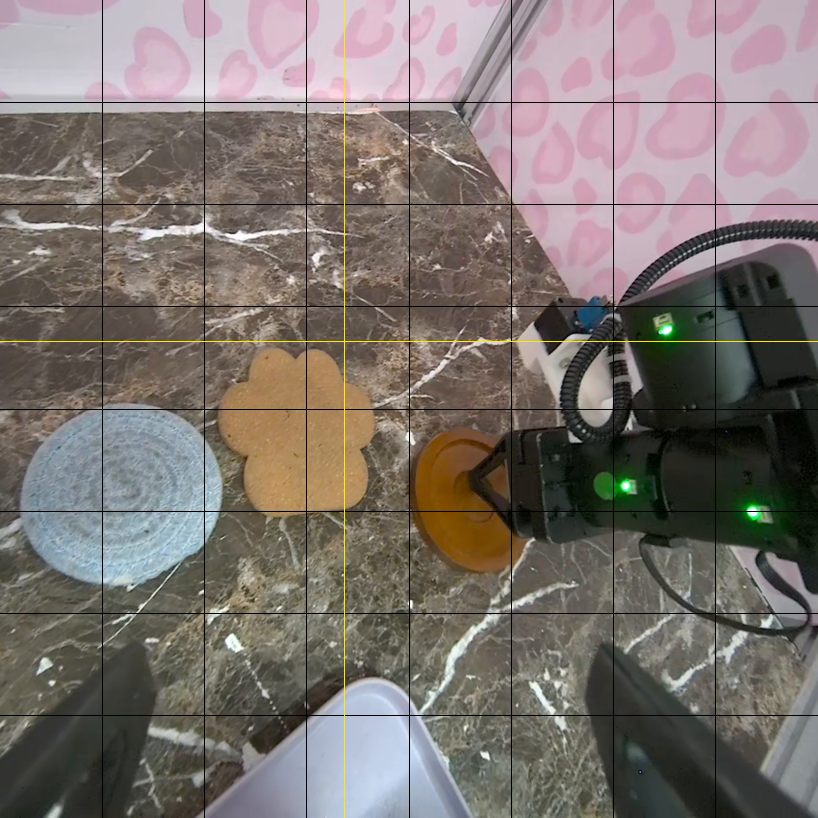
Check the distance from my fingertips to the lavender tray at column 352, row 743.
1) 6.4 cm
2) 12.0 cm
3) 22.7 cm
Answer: 3
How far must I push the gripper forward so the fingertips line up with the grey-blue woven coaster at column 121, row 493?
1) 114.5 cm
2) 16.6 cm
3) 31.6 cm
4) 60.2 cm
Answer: 2
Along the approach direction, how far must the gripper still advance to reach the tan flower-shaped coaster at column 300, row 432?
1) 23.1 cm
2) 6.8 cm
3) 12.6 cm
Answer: 1
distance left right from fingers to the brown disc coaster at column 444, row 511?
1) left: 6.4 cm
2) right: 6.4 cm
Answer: 2
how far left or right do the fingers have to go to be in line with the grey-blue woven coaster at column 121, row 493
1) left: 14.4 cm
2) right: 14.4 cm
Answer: 1
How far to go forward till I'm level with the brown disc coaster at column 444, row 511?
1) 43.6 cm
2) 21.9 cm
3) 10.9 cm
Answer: 2
